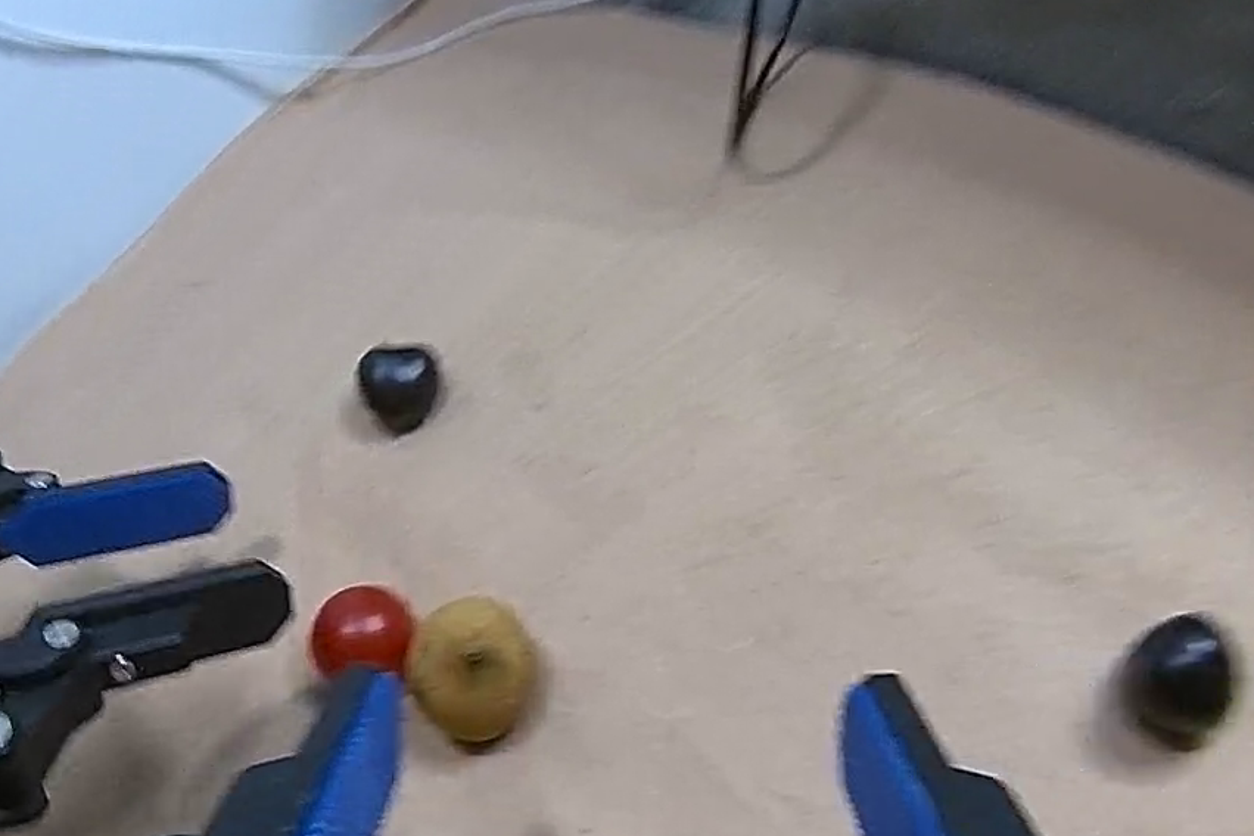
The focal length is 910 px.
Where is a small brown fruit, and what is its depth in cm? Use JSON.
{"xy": [469, 659], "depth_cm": 17.1}
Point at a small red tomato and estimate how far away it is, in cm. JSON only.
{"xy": [363, 627], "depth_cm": 19.0}
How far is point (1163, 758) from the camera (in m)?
0.140
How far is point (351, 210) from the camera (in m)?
0.320
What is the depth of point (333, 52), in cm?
40.4
